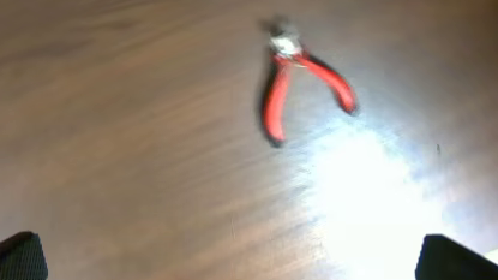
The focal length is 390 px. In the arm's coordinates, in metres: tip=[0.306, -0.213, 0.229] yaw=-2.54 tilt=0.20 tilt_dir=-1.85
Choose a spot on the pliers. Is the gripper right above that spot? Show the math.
Pliers: at (291, 55)
Where the gripper would land: (182, 66)
Offset right in the picture ≈ 0.089 m
Offset up in the picture ≈ 0.009 m
Picture right, in the arm's axes = (cos(yaw), sin(yaw)) = (cos(-2.54), sin(-2.54)) = (-0.824, -0.566)
Picture up, in the arm's axes = (-sin(yaw), cos(yaw)) = (0.566, -0.824)
Move = offset right * picture right + offset up * picture up = 0.089 * (-0.824, -0.566) + 0.009 * (0.566, -0.824) = (-0.068, -0.058) m
New position = tip + move = (0.306, -0.213) + (-0.068, -0.058) = (0.238, -0.271) m
Distance to move = sqrt((-0.068)^2 + (-0.058)^2) = 0.089 m
Lined up (within 0.02 m)? 0.089 >= 0.02, so no
